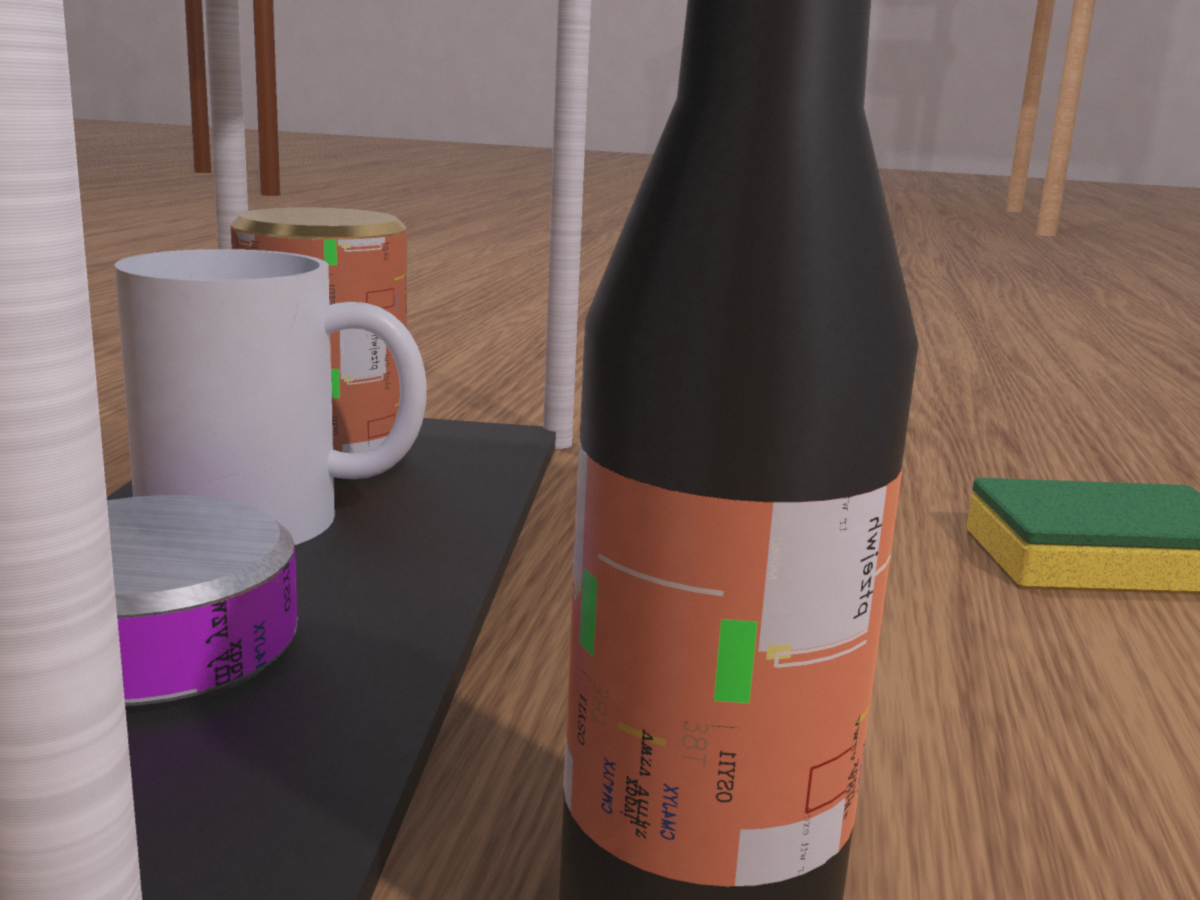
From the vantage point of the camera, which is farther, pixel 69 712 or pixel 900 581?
pixel 900 581

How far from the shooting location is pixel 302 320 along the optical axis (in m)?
0.409

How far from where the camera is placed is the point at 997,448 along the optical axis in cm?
62.6

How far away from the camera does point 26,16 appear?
0.302ft

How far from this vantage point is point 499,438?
56.9cm

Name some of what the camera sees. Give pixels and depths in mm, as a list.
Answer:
- sponge [1090,533]: 437 mm

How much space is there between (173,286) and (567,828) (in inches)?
9.65

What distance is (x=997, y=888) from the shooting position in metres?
0.274

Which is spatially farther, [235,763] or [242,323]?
[242,323]

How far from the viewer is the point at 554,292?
564 millimetres

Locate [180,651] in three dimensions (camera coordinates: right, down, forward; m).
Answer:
(-0.114, 0.055, 0.309)

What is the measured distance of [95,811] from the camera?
11.4 centimetres

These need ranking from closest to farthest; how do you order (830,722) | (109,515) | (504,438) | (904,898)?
1. (830,722)
2. (904,898)
3. (109,515)
4. (504,438)

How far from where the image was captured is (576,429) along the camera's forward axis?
0.621m

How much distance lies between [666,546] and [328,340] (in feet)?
0.885

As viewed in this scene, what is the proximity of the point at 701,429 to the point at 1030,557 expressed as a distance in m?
0.298

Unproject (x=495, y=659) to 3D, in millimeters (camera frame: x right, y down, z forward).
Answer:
(-34, 68, 370)

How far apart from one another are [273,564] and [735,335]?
0.648 ft
